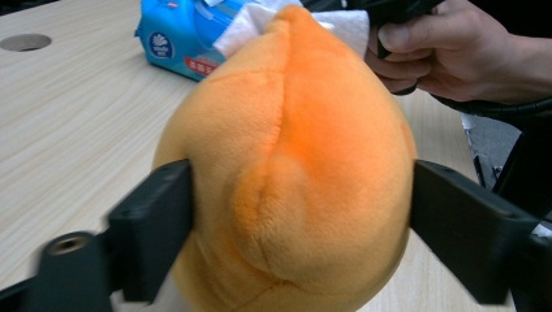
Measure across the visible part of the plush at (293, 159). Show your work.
True size ≈ 8.5 cm
Endpoints: (155, 159), (414, 159)
Apparent size = 414 - 155 = 259 px
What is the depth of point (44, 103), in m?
0.26
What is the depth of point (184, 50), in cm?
29.0
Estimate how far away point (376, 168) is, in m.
0.07
